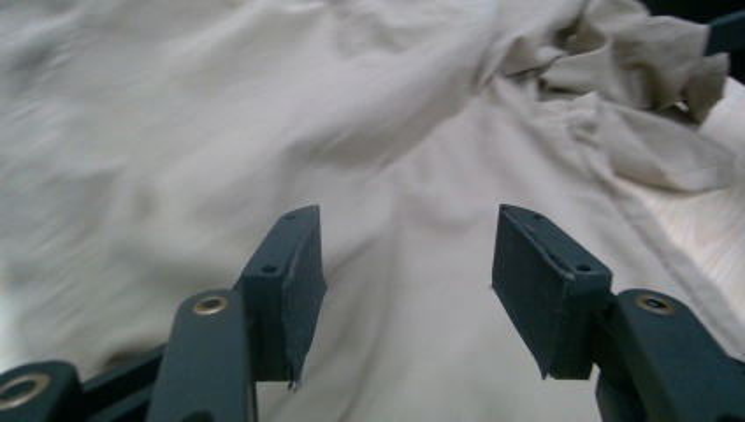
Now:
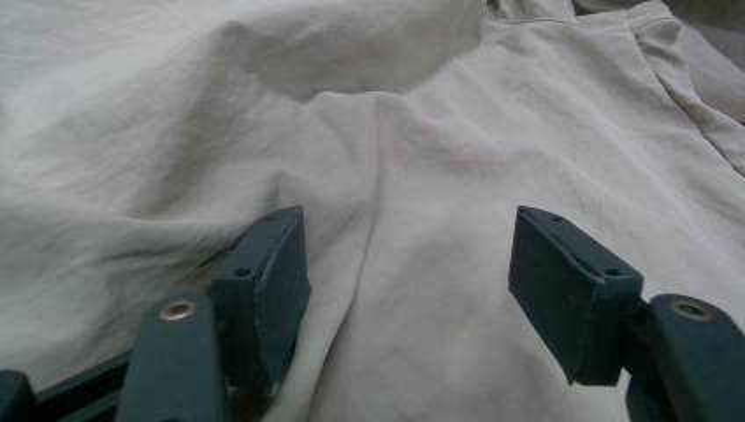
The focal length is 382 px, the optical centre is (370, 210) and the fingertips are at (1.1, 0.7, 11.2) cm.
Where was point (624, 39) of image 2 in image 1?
[558, 130]
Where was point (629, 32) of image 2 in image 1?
[563, 124]
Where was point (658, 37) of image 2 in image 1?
[583, 129]
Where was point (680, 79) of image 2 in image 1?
[598, 158]
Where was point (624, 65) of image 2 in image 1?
[558, 148]
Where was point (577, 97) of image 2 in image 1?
[525, 167]
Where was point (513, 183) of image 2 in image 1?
[475, 236]
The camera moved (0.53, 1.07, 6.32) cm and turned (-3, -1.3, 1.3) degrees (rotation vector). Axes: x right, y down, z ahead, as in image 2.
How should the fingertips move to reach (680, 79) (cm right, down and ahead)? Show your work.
Match in image 1: (598, 158)
Lens distortion: small
Without the rotation = (598, 158) rotated by (3, 1.3, -1.3) degrees = (611, 131)
Parallax in x = 611 − 680 = -69 px
Pixels from centre = 611 − 370 = 241 px
Depth = (focal length × move right − pixels from centre × move ahead) ÷ parallax = (382 × 0.53 − 241 × 6.32) ÷ (-69) = (202.46 − 1523.12) ÷ (-69) = -1320.66 ÷ (-69) = 19.1 cm
Right of the camera ≈ 15.7 cm
Down from the camera ≈ -6.6 cm
Offset = (right, down, depth) − fingertips = (15.7, -6.6, 19.1) − (1.1, 0.7, 11.2) = (14.6, -7.3, 7.9) cm
Between the fingers? no
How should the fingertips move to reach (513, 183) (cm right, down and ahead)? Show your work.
Match in image 1: (475, 236)
Lens distortion: small
Without the rotation = (475, 236) rotated by (3, 1.3, -1.3) degrees = (484, 214)
Parallax in y = 214 − 183 = 31 px
Pixels from centre = 214 − 210 = 4 px
Depth = (focal length × move down − pixels from centre × move ahead) ÷ parallax = (382 × 1.07 − 4 × 6.32) ÷ 31 = (408.74 − 25.28) ÷ 31 = 383.46 ÷ 31 = 12.4 cm
Right of the camera = (x − centre x) × depth ÷ focal length = (513 − 370) × 12.4 ÷ 382 = 4.6 cm
Down from the camera = (y − centre y) × depth ÷ focal length = (183 − 210) × 12.4 ÷ 382 = -0.9 cm
Offset = (right, down, depth) − fingertips = (4.6, -0.9, 12.4) − (1.1, 0.7, 11.2) = (3.5, -1.6, 1.2) cm
Between the fingers? no
